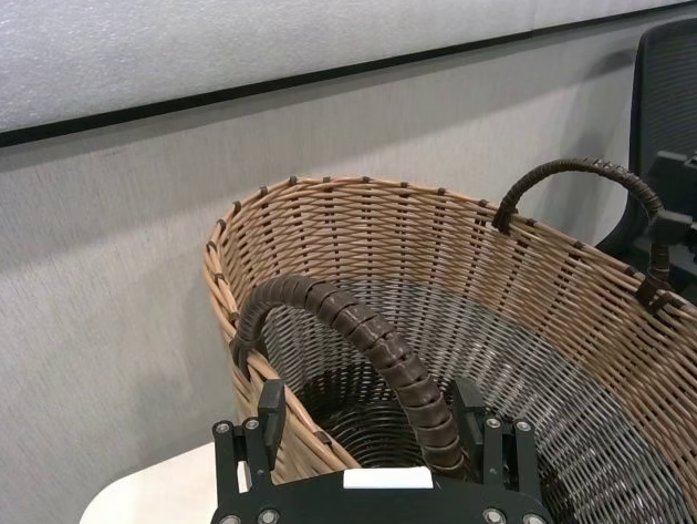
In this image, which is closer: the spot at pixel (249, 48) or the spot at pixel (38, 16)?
The spot at pixel (38, 16)
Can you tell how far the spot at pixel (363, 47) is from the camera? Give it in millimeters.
525mm
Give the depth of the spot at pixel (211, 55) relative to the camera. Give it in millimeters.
414mm
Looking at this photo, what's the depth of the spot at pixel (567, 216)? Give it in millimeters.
1279mm
